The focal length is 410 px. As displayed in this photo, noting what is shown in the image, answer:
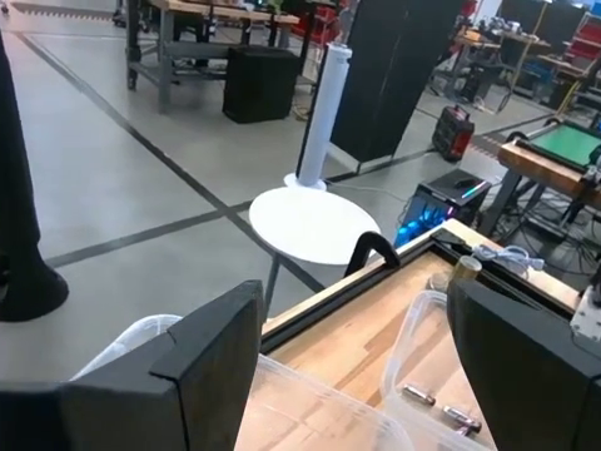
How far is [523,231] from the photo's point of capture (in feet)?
8.556

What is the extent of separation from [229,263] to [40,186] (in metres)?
1.175

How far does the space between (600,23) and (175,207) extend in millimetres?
4994

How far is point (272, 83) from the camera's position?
12.034 ft

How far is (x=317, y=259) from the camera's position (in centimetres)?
107.4

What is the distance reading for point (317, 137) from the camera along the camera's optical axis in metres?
2.711

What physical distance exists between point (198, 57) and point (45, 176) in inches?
68.08

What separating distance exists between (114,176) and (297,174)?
3.902ft

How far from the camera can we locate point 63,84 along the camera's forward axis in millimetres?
3589

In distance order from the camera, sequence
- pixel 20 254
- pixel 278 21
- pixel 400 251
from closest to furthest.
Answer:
pixel 400 251, pixel 20 254, pixel 278 21

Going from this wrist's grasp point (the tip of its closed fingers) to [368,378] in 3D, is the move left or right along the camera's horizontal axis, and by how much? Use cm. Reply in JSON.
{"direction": "right", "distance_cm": 7.5}

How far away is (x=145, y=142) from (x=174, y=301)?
163.0 centimetres

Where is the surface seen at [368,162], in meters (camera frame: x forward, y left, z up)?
(3.621, -0.616, 0.567)

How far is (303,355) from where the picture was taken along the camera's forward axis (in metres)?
0.551

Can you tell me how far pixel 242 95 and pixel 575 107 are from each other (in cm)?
259.8

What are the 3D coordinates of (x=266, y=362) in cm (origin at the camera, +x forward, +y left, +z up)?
(34.6, 2.9, -11.6)

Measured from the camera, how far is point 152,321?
363mm

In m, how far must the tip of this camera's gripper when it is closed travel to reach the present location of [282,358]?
0.460

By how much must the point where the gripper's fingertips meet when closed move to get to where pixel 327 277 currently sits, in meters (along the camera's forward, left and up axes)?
(1.997, -0.125, -0.250)

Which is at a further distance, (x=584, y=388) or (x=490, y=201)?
(x=490, y=201)

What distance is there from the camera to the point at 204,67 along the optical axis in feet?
13.350

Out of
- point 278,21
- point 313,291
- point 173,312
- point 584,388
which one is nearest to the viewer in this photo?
point 584,388

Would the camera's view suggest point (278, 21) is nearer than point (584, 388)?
No

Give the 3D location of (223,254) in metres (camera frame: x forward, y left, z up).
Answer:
(2.126, 0.395, -0.152)

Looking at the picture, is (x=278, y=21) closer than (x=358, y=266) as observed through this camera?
No

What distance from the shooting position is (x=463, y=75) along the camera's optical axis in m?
5.470

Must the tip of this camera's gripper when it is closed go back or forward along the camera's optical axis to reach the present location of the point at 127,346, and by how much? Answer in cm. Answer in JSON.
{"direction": "forward", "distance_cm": 23.5}
